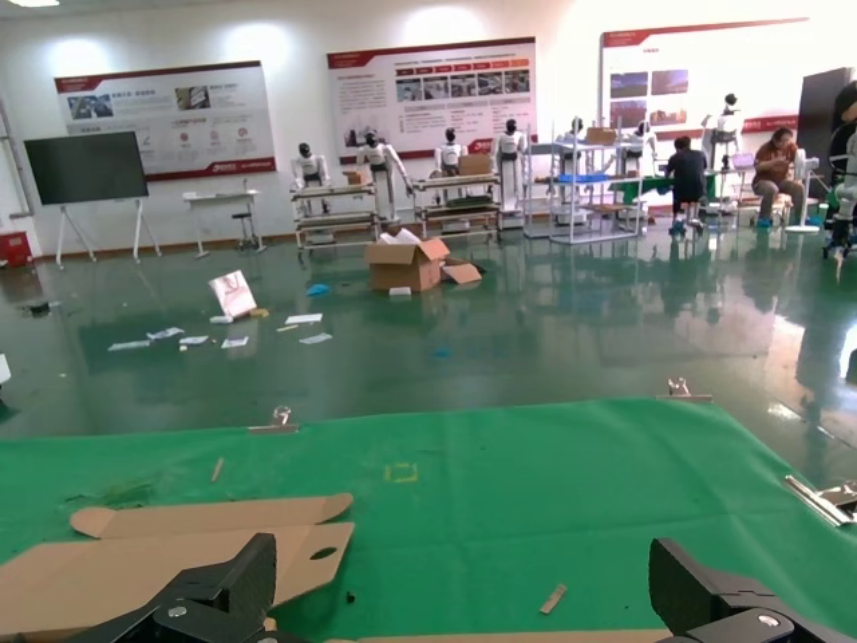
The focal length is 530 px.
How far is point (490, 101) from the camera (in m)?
6.444
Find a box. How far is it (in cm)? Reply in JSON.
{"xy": [397, 267], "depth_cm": 444.1}
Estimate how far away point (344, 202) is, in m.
6.810
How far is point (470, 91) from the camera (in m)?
6.412
